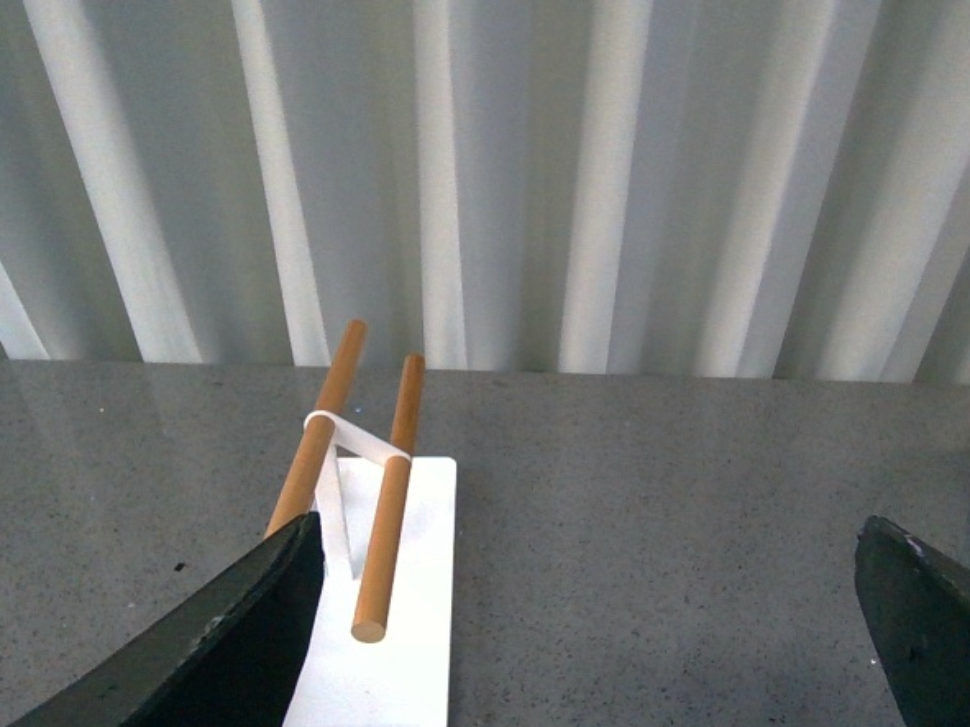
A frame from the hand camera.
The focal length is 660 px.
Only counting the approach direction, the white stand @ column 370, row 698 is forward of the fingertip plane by 16 centimetres.
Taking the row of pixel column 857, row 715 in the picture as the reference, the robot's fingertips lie above it.
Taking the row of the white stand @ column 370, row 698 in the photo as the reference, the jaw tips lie above it.
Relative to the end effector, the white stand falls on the left.
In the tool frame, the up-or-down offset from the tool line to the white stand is 26 centimetres down.
